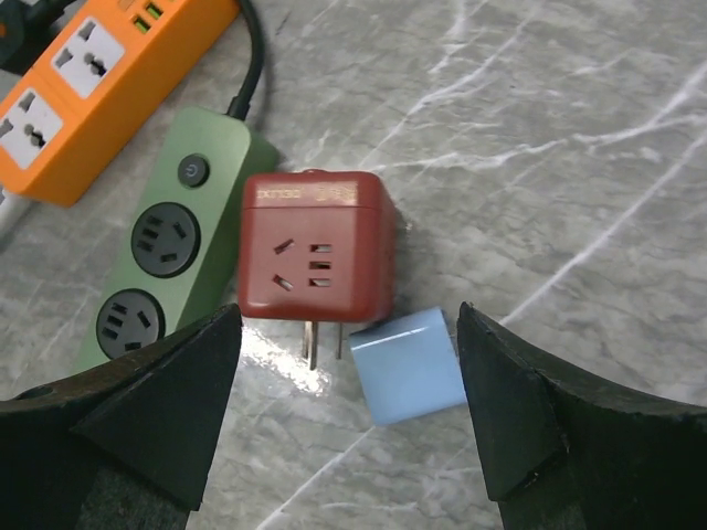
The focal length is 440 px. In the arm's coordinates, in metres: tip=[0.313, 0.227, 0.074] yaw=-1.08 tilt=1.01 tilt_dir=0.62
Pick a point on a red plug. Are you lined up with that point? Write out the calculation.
Red plug: pixel (317, 229)
Going straight down, the gripper lands at: (354, 316)
Gap right in the image ≈ -0.014 m
Gap up in the image ≈ 0.033 m
Image right, in the arm's axes = (cos(yaw), sin(yaw)) = (cos(-1.08), sin(-1.08)) = (0.471, -0.882)
Image up, in the arm's axes = (-sin(yaw), cos(yaw)) = (0.882, 0.471)
Move = gap right × image right + gap up × image up = -0.014 × (0.471, -0.882) + 0.033 × (0.882, 0.471) = (0.023, 0.028) m
New position = tip + move = (0.313, 0.227) + (0.023, 0.028) = (0.336, 0.255) m
Distance to move = √(0.023² + 0.028²) = 0.036 m
Lined up (within 0.02 m)? 0.036 ≥ 0.02, so no
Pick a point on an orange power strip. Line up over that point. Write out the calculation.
Orange power strip: pixel (124, 52)
Going straight down, the gripper lands at: (354, 316)
Gap right in the image ≈ -0.125 m
Gap up in the image ≈ 0.134 m
Image right, in the arm's axes = (cos(yaw), sin(yaw)) = (cos(-1.08), sin(-1.08)) = (0.471, -0.882)
Image up, in the arm's axes = (-sin(yaw), cos(yaw)) = (0.882, 0.471)
Move = gap right × image right + gap up × image up = -0.125 × (0.471, -0.882) + 0.134 × (0.882, 0.471) = (0.059, 0.173) m
New position = tip + move = (0.313, 0.227) + (0.059, 0.173) = (0.372, 0.400) m
Distance to move = √(0.059² + 0.173²) = 0.183 m
Lined up to begin with (within 0.02 m)? 0.183 ≥ 0.02, so no
